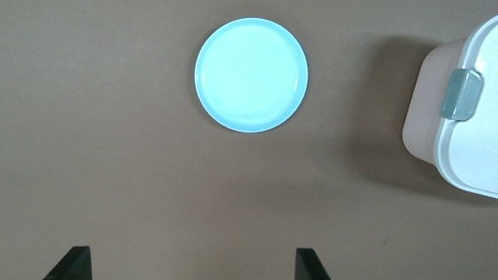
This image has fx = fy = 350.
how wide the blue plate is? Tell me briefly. Maybe 18.6 cm.
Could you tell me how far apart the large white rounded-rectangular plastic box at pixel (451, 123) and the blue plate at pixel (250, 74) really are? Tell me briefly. Just about 29.4 cm.
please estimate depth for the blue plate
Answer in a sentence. The blue plate sits about 58.1 cm away.
